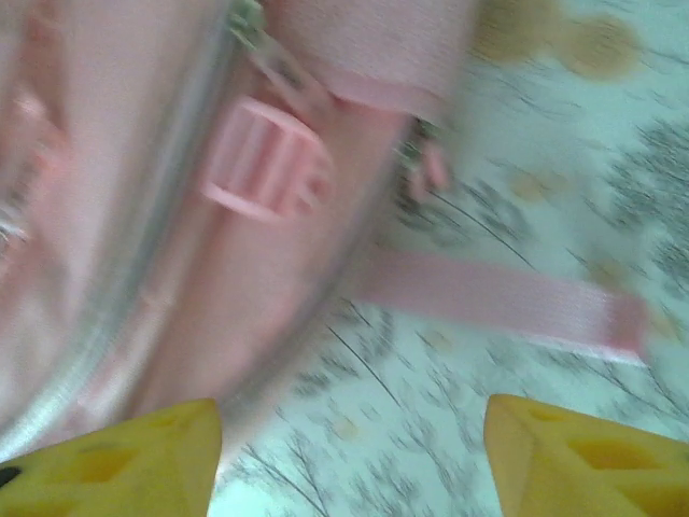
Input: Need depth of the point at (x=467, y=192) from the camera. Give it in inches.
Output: 7.2 in
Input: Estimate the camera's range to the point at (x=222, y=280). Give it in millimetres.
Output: 140 mm
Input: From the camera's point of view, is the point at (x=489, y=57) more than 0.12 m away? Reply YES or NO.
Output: YES
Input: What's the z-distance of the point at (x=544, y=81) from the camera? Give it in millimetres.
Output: 182 mm
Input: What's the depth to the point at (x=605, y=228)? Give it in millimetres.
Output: 172 mm
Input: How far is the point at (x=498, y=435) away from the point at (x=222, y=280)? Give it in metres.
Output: 0.095 m
